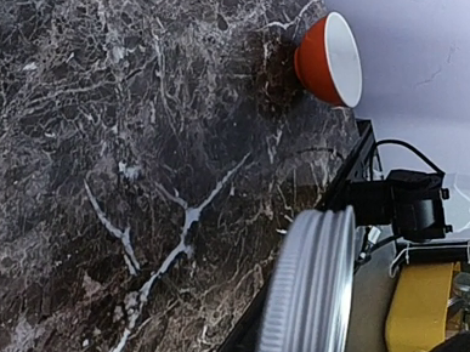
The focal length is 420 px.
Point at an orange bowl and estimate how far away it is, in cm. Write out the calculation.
Pixel: (315, 55)
Edges: (321, 20), (333, 105)
Size in pixels = √((333 − 321)² + (105 − 20)²) = 86 px
True size ≈ 9.8 cm
Distance = focal length × true size / size in pixels = 420 × 9.8 / 86 = 47.9 cm
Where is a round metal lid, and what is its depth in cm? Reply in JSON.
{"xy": [304, 327], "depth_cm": 6.3}
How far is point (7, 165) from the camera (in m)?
0.191
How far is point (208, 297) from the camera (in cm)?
31.7
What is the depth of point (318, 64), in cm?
45.1
